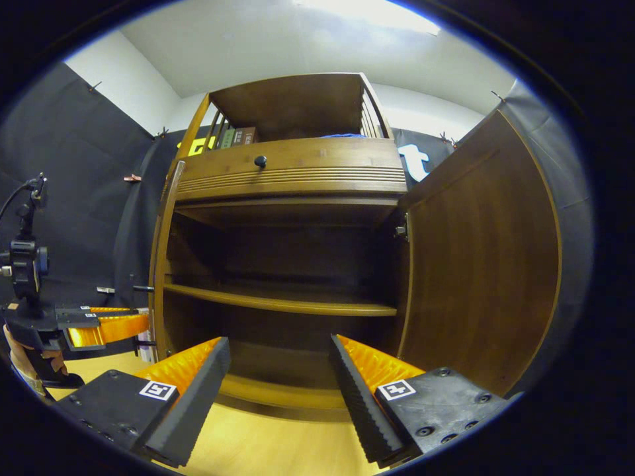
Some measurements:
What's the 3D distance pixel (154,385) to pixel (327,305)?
About 34.3 centimetres
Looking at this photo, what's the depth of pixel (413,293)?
About 30.7 centimetres
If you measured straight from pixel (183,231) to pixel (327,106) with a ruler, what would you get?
About 71.8 centimetres
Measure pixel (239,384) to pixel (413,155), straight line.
About 131.6 centimetres
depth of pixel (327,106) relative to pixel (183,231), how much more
About 18.4 centimetres
